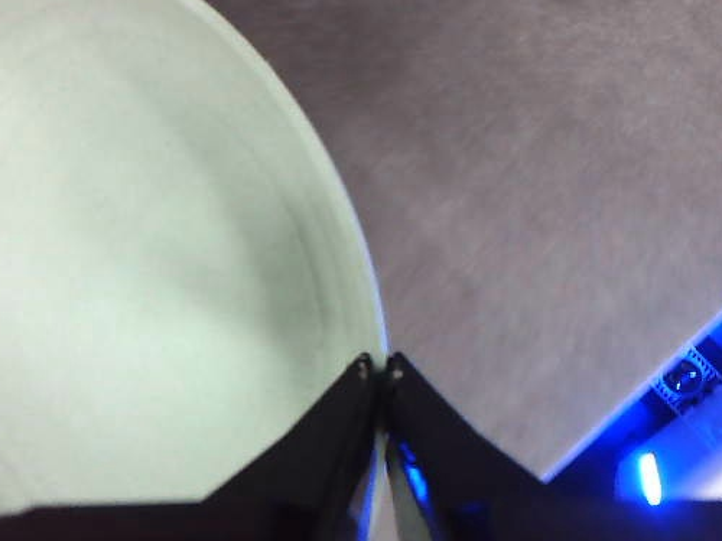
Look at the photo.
1. How far from the camera would you say pixel (x=292, y=473) is? Answer in a sentence.
In camera coordinates, pixel (x=292, y=473) has a depth of 8.6 centimeters.
2. How far from the camera would you say the green plate at (x=124, y=257) is? Answer in a sentence.
In camera coordinates, the green plate at (x=124, y=257) has a depth of 18.4 centimeters.
3. How far from the camera would you say pixel (x=93, y=120) is? Answer in a sentence.
In camera coordinates, pixel (x=93, y=120) has a depth of 17.5 centimeters.
4. How far from the camera would you say pixel (x=158, y=142) is? Answer in a sentence.
In camera coordinates, pixel (x=158, y=142) has a depth of 16.7 centimeters.
5. How far from the camera would you say pixel (x=77, y=134) is? Answer in a sentence.
In camera coordinates, pixel (x=77, y=134) has a depth of 18.0 centimeters.
